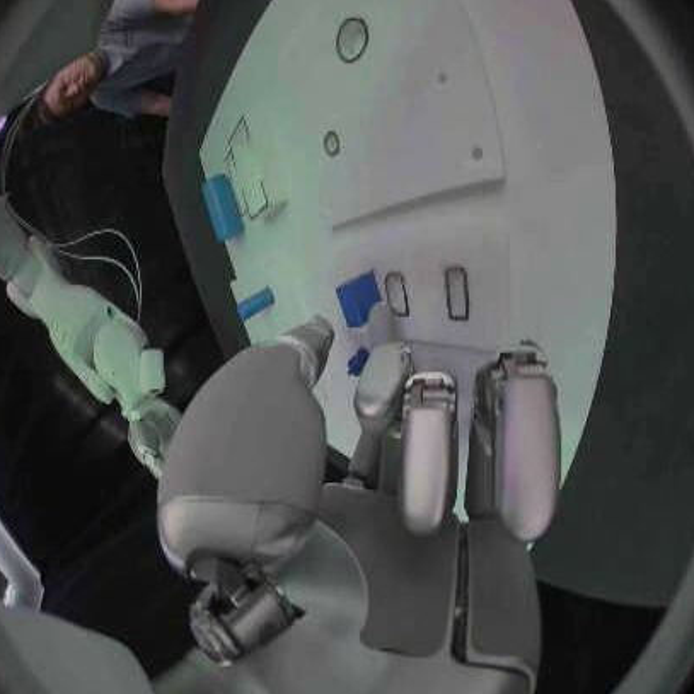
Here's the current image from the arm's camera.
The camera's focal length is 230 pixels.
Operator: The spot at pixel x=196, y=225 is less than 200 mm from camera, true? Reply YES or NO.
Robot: NO
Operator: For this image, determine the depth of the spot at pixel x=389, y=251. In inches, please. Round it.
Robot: Close to 5 in.
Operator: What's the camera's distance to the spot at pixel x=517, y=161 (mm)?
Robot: Around 71 mm.
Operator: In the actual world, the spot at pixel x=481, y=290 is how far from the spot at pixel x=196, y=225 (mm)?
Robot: 454 mm
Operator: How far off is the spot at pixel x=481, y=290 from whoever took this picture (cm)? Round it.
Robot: Estimated at 10 cm.
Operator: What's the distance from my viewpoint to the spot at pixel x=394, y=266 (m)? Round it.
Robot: Maybe 0.13 m.
